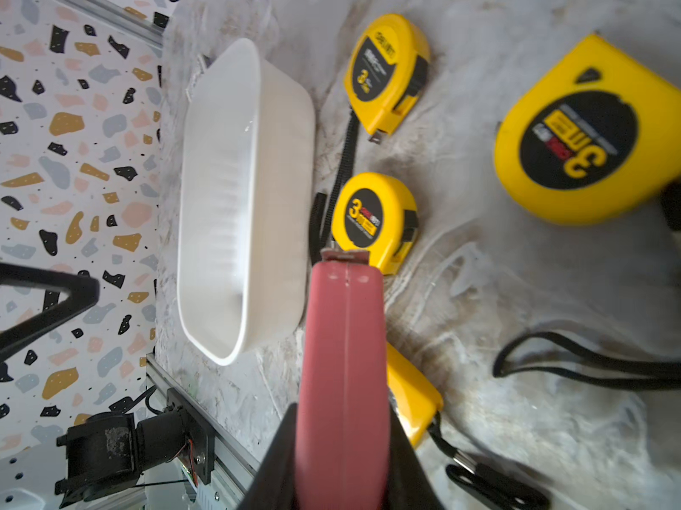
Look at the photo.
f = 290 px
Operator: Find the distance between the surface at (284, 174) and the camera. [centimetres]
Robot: 22.2 cm
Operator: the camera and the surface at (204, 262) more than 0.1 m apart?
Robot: Yes
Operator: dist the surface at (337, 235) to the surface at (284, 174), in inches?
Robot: 2.6 in
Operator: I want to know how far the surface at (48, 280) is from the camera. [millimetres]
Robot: 163 mm
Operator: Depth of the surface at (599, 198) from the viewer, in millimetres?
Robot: 101 mm
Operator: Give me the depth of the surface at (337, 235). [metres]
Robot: 0.201 m
